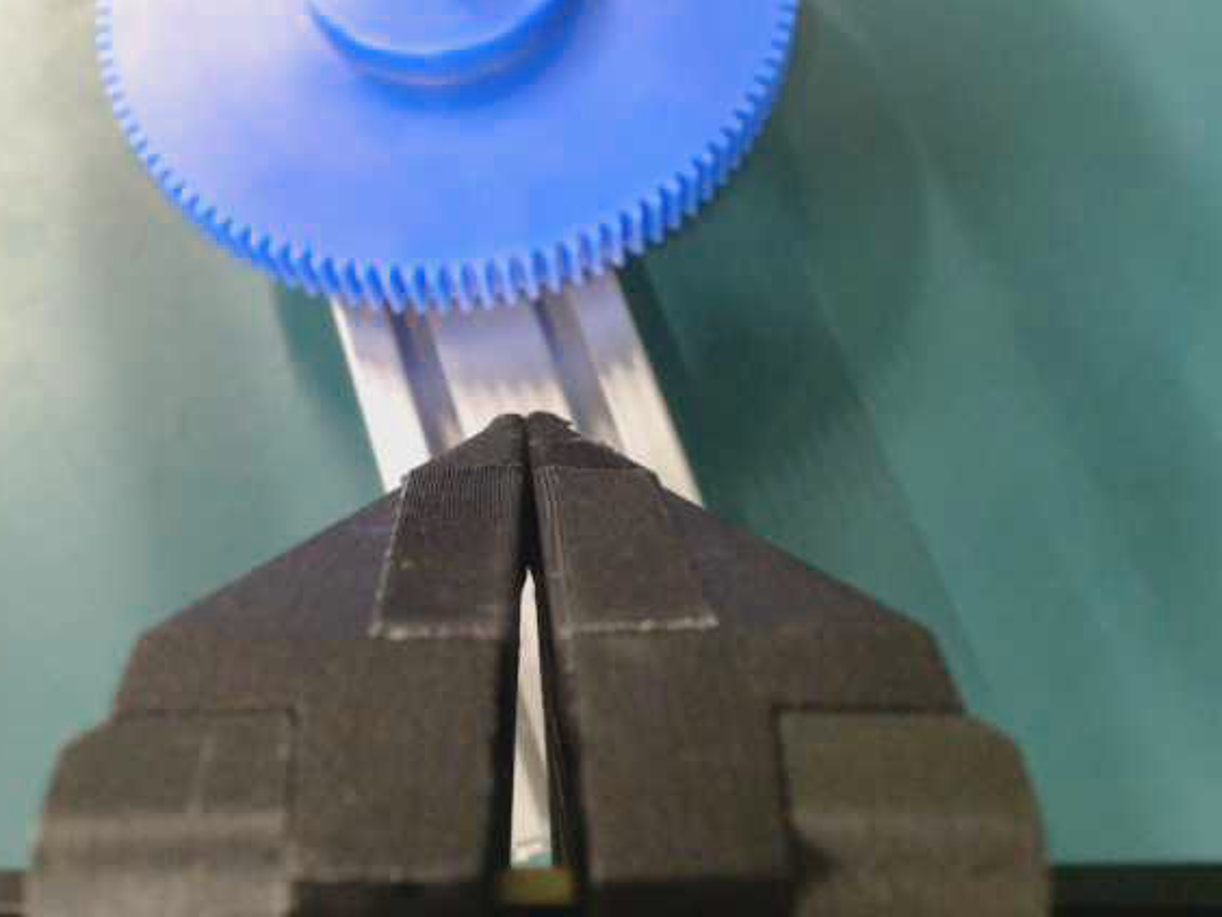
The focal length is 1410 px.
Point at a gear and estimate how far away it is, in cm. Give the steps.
Position in the image: (464, 118)
Edge pixels: (109, 93), (774, 93)
Apparent span = 774 - 109 = 665 px
Actual span ≈ 13.6 cm
Distance = focal length * actual span / apparent span = 1410 * 13.6 / 665 = 28.8 cm
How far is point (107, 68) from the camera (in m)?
0.29
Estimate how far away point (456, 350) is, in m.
0.29
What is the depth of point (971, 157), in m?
0.33
